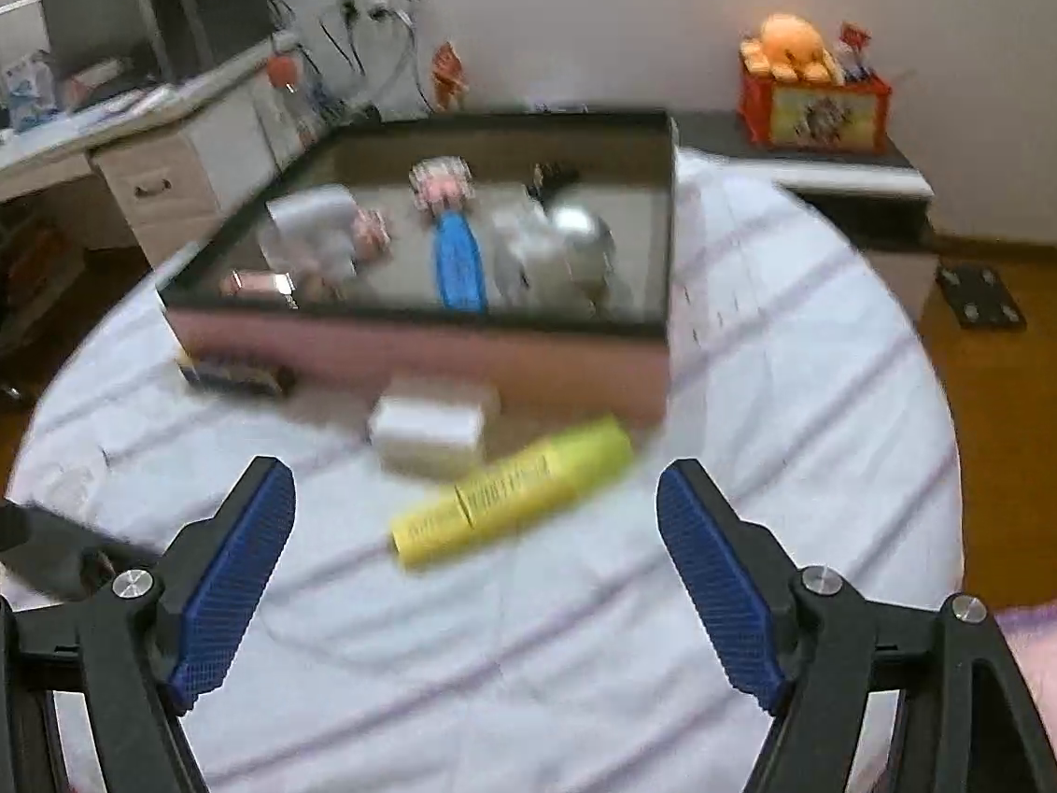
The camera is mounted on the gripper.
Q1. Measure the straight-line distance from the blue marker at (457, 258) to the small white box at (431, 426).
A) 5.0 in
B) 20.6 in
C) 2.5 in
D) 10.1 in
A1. A) 5.0 in

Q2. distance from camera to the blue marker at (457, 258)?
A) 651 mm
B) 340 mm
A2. B) 340 mm

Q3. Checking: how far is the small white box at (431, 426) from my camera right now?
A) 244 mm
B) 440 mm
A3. A) 244 mm

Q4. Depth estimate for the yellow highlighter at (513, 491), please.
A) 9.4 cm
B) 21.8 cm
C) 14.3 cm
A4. B) 21.8 cm

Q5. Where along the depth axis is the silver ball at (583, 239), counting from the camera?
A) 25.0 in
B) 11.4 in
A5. B) 11.4 in

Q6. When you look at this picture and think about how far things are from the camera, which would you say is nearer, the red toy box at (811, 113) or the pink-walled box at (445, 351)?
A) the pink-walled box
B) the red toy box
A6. A) the pink-walled box

